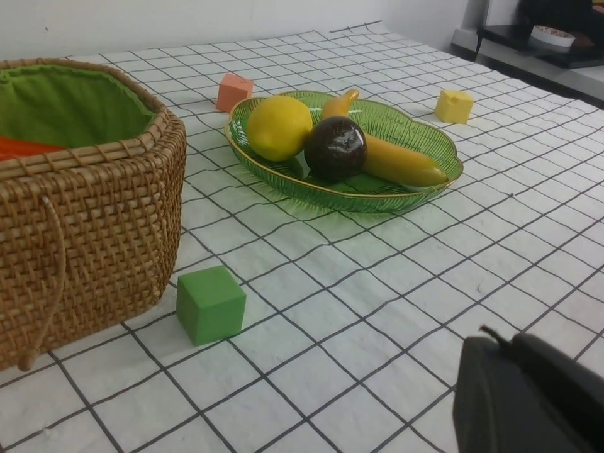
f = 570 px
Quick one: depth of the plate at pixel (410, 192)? 59 centimeters
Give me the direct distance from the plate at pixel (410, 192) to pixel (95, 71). 32 centimeters
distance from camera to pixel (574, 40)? 144 centimeters
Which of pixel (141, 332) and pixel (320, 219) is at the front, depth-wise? pixel (141, 332)
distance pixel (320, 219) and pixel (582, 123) 61 centimeters
